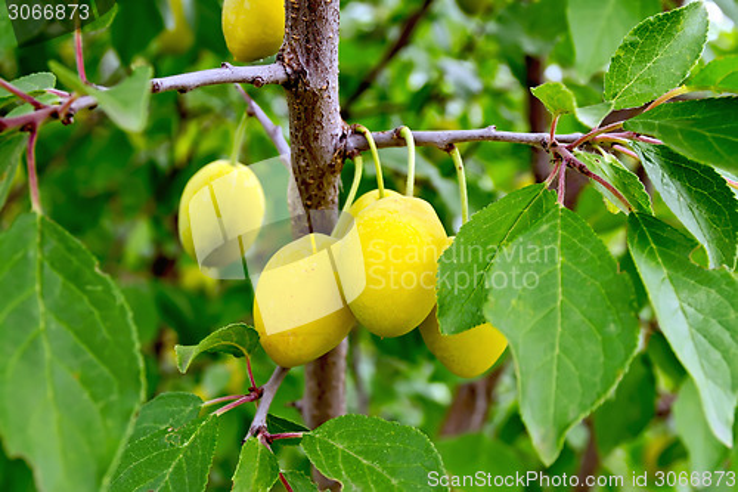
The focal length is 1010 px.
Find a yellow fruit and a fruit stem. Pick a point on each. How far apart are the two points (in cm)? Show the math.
Yellow fruit: pixel (393, 265), depth ~ 23.1 cm
Fruit stem: pixel (461, 182), depth ~ 24.9 cm
Offset in the image plane ~ 2.6 cm
Depth offset = 24.9 - 23.1 = 1.8 cm
Total distance = sqrt(offset in the image plane**2 + depth offset**2) = sqrt(2.6**2 + 1.8**2) = 3.2 cm
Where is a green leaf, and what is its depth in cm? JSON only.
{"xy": [561, 322], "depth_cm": 19.5}
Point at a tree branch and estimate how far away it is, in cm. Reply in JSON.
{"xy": [452, 138], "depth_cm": 24.1}
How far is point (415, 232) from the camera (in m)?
0.233
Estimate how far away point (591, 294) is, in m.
0.199
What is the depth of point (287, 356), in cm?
24.3
